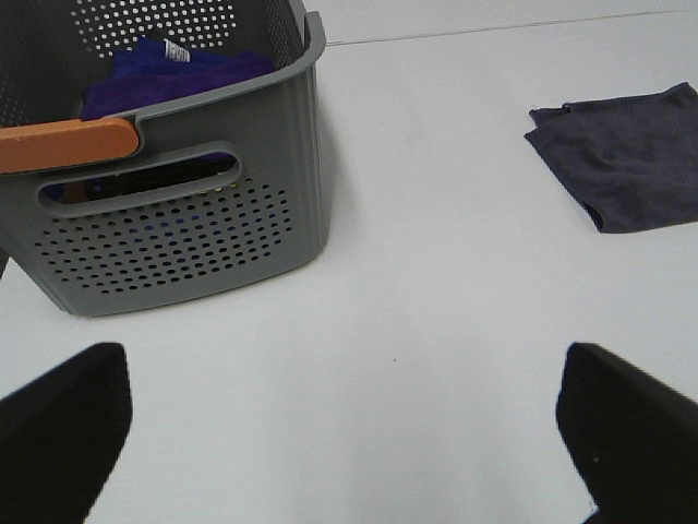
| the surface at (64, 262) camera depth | 34.1 cm. |
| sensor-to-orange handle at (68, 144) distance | 26.4 cm. |
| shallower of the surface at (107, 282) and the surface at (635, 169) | The surface at (107, 282). |
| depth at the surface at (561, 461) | 31.5 cm. |
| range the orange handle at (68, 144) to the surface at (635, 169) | 42.1 cm. |
